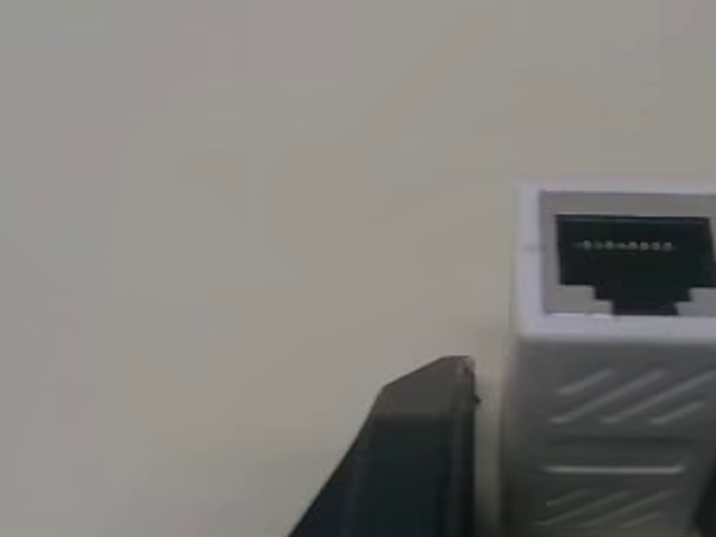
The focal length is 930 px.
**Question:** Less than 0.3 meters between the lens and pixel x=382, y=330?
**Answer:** yes

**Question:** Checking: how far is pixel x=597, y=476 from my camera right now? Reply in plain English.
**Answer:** The estimated depth of pixel x=597, y=476 from the camera is 0.083 meters.

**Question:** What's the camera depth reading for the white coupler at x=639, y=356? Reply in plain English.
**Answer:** From the lens, the white coupler at x=639, y=356 is about 0.071 meters away.

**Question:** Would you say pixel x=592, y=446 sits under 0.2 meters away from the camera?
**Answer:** yes

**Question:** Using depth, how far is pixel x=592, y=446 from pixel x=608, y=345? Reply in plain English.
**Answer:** The actual distance between pixel x=592, y=446 and pixel x=608, y=345 is close to 0.014 meters.

